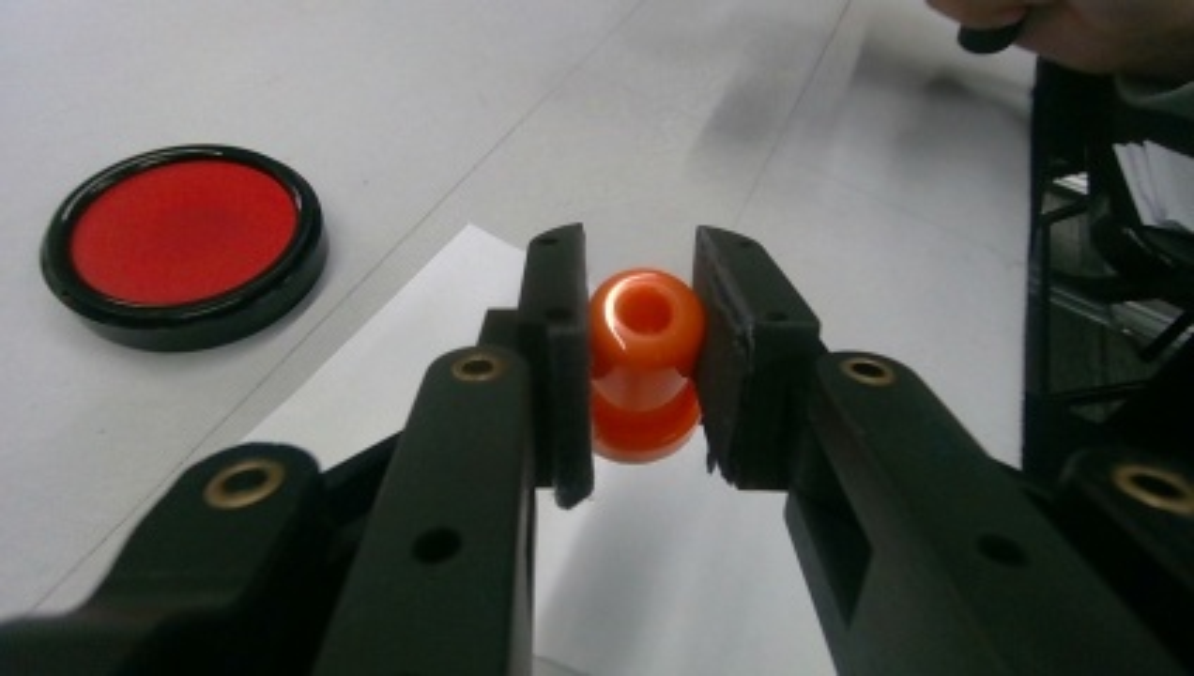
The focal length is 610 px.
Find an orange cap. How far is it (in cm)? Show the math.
Location: (643, 305)
Edges: (646, 271), (646, 460)
Apparent span = 460 - 271 = 189 px
Actual span ≈ 3.1 cm
Depth = focal length · actual span / apparent span = 610 · 3.1 / 189 = 10.0 cm
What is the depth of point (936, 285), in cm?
22.1
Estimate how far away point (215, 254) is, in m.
0.166
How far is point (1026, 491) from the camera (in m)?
0.066
